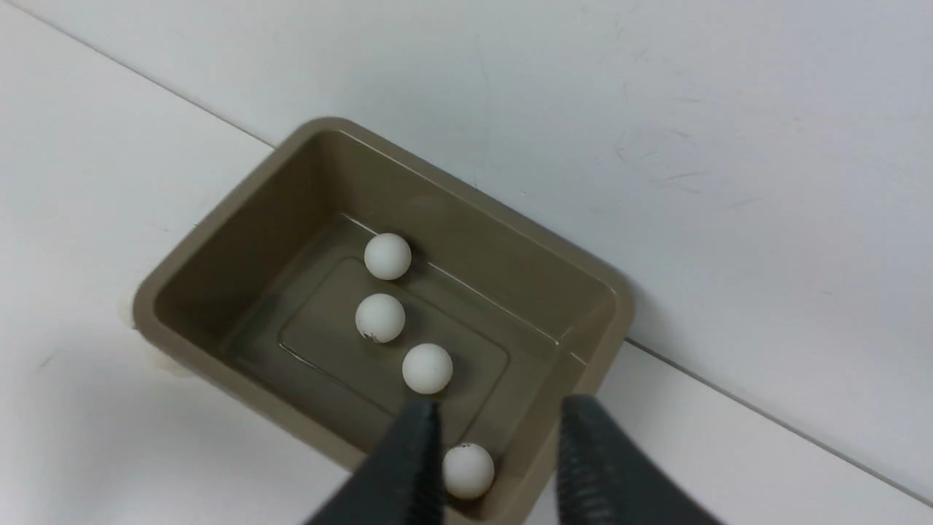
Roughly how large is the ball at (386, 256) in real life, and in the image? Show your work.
Physical span ≈ 4.0 cm
Edges: (364, 256), (411, 256)
Span in pixels = 411 - 364 = 47 px
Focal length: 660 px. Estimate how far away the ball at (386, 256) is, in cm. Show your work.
Depth = focal length * physical span / span in pixels = 660 * 4.0 / 47 = 56.2 cm
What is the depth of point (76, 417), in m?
0.499
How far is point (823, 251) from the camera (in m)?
0.405
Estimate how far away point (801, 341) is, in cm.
48.4
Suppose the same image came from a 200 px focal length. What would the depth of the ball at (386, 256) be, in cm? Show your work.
Depth = focal length * physical span / span in pixels = 200 * 4.0 / 47 = 17.0 cm
